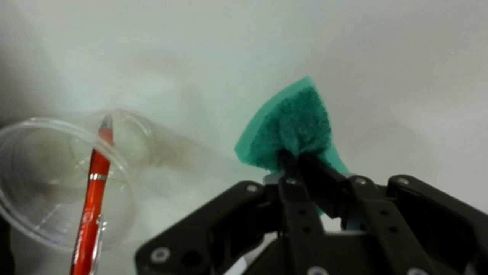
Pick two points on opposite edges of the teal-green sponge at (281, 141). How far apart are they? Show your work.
Physical size ≈ 6.1 cm
Edges: (238, 158), (330, 124)
Size in the image = √((330 - 238)² + (158 - 124)²) = 98 px
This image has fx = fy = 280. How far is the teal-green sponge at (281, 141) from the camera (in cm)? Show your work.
Distance from the camera = focal length · physical size / size in the image = 280 · 6.1 / 98 = 17.4 cm
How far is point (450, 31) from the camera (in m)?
0.18
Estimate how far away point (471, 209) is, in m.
0.11
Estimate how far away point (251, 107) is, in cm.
21.8
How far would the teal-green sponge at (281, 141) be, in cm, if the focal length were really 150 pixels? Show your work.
Distance from the camera = focal length · physical size / size in the image = 150 · 6.1 / 98 = 9.3 cm
